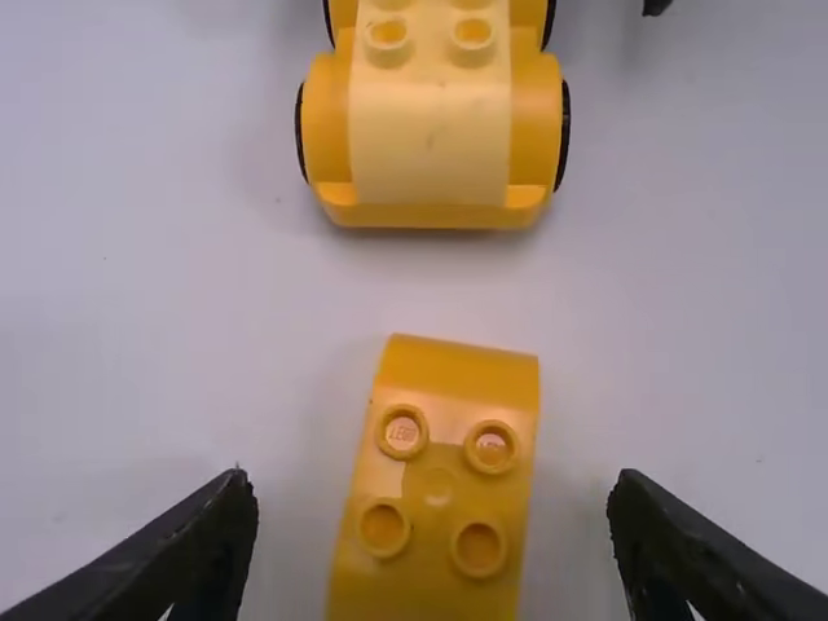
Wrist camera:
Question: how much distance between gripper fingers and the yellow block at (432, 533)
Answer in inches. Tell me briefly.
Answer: Close to 0.5 in.

